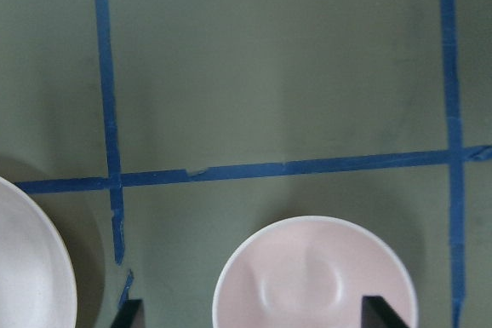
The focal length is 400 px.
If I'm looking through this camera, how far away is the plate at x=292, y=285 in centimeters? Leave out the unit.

28.7

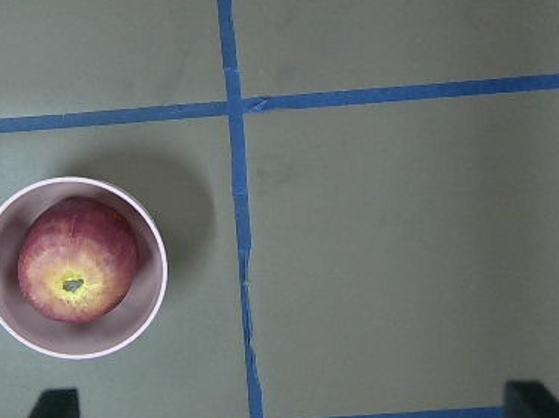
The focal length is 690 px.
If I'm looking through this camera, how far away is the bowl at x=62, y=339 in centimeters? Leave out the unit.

46.2

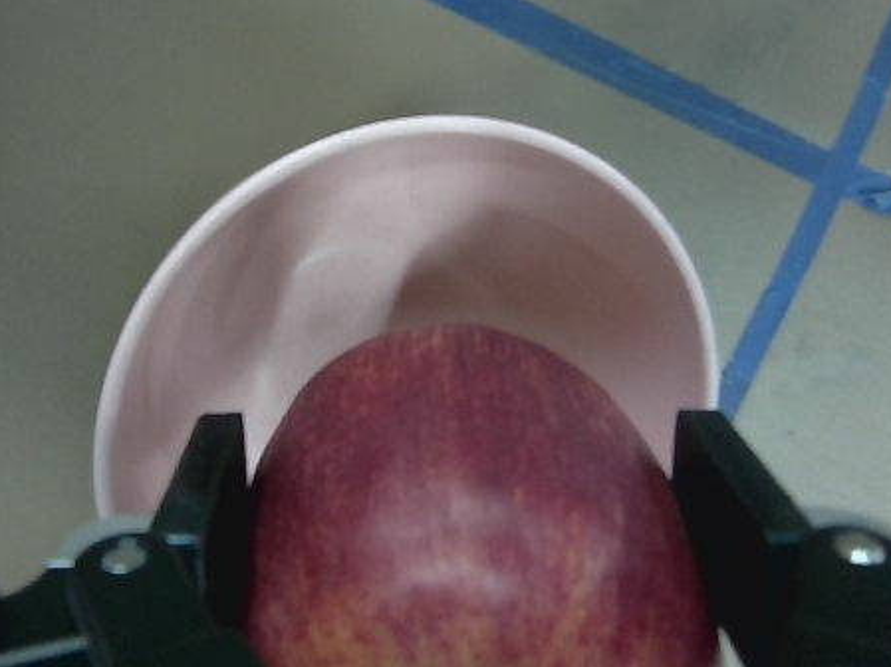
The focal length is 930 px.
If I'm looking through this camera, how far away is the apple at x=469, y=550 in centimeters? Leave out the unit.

12.3

